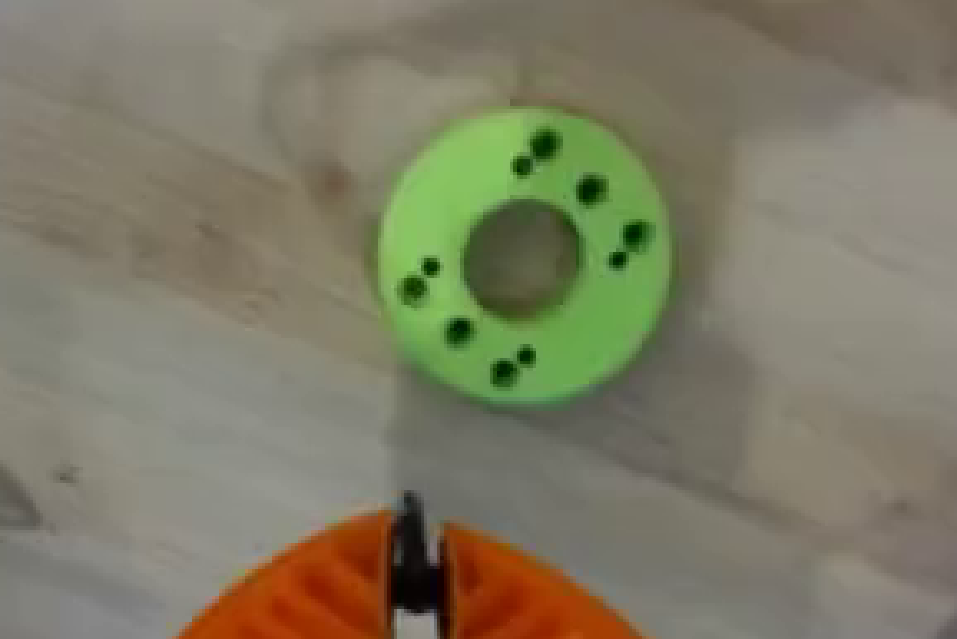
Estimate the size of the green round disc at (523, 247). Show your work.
Real span ≈ 8.7 cm
Opposite edges: (523, 110), (523, 402)
Apparent span = 402 - 110 = 292 px
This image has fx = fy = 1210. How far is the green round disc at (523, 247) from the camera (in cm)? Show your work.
Depth = focal length * real span / apparent span = 1210 * 8.7 / 292 = 36.1 cm
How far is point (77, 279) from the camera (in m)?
0.392
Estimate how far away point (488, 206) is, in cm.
36.1
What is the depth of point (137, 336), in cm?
39.7
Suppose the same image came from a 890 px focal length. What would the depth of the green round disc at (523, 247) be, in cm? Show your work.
Depth = focal length * real span / apparent span = 890 * 8.7 / 292 = 26.5 cm
